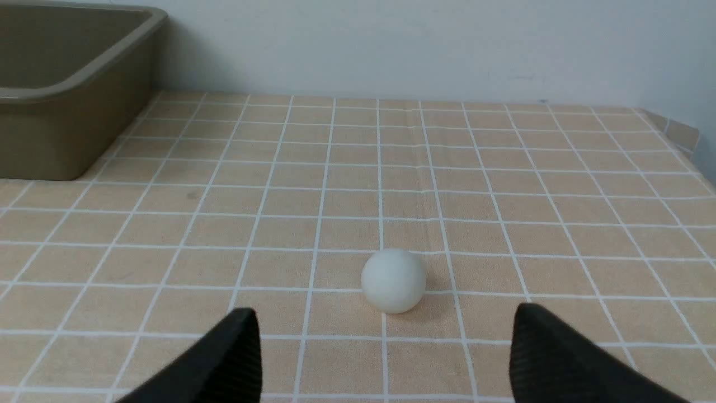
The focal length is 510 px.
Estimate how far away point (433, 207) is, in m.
0.415
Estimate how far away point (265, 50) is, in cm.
55.5
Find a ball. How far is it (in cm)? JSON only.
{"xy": [394, 281], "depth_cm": 29.7}
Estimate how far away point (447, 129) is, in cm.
52.7
